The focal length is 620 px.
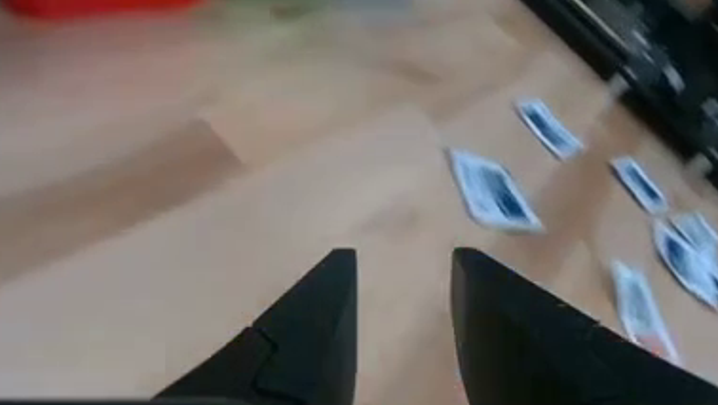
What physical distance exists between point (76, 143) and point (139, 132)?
0.99 inches

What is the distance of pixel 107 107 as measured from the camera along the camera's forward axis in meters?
0.23

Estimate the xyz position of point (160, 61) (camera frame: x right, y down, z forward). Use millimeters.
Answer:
(-86, -61, 262)

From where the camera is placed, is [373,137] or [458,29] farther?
[458,29]

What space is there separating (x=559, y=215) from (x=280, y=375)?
341 millimetres

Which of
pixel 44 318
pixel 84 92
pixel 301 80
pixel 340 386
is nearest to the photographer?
pixel 340 386

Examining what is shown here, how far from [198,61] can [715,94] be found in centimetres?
50.5

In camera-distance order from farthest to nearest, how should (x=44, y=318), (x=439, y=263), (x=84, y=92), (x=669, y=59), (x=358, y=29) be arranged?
(x=669, y=59) > (x=358, y=29) > (x=439, y=263) > (x=84, y=92) > (x=44, y=318)

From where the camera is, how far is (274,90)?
29.6cm

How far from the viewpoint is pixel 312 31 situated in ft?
1.15

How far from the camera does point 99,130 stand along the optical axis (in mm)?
222

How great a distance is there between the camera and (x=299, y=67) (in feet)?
1.05

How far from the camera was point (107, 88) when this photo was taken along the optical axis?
0.24 meters

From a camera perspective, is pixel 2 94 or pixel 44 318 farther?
pixel 2 94

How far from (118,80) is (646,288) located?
0.31 m

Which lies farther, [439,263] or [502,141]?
[502,141]

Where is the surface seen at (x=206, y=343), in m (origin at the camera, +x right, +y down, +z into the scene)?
(-0.048, 0.044, 0.195)

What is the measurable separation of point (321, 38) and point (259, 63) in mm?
61

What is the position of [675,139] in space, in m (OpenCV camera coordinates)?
(0.304, -0.061, 0.591)

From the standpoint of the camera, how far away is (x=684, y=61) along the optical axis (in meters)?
0.59

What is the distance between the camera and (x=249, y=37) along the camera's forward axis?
0.31 meters

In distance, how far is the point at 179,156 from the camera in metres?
0.24

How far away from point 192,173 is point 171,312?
0.06m
